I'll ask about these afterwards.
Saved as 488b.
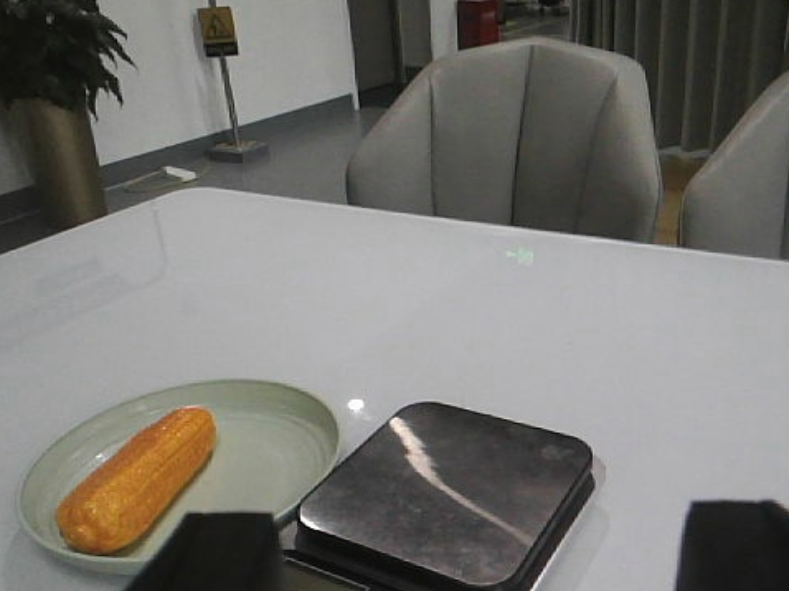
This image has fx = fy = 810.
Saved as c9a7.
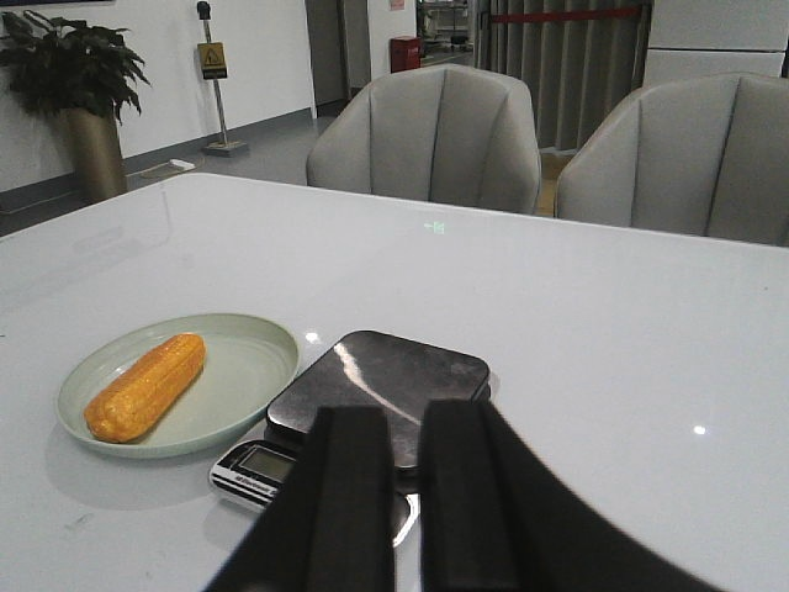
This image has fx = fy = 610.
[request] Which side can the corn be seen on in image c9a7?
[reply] left
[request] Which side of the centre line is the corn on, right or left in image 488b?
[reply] left
